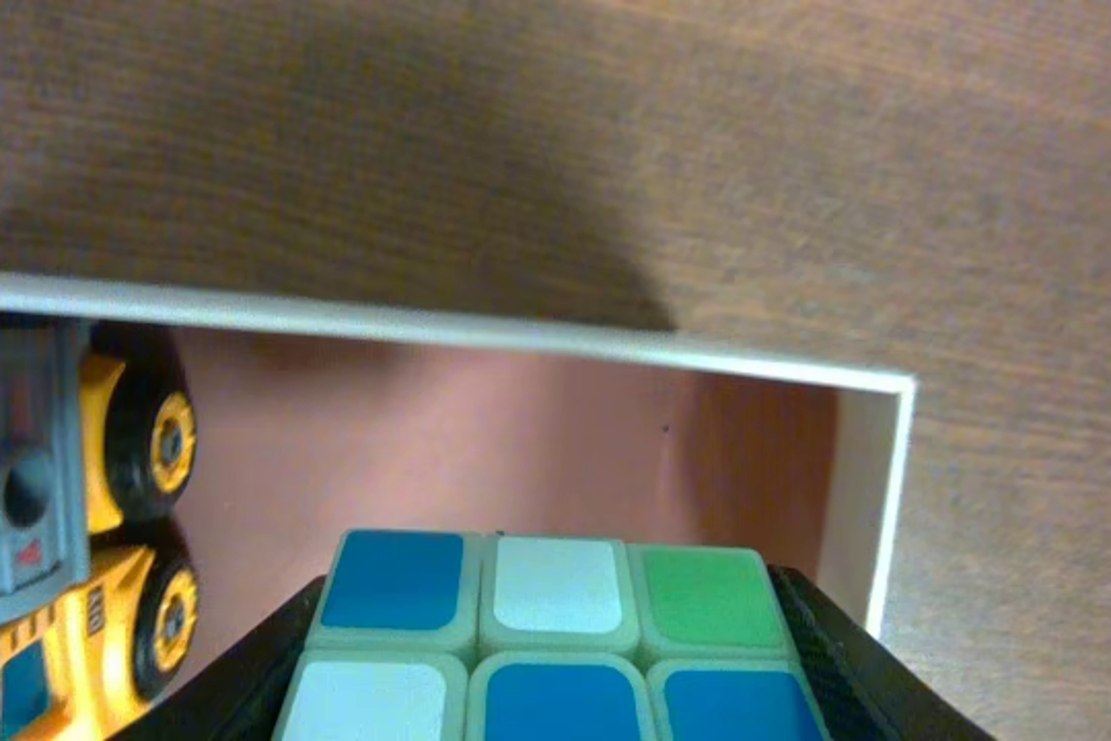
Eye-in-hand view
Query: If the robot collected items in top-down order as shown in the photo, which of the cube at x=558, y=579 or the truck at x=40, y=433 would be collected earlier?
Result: The truck.
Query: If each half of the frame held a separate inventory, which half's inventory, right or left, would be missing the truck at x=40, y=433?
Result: Right.
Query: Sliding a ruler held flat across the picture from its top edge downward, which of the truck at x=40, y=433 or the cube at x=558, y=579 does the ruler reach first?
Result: The truck.
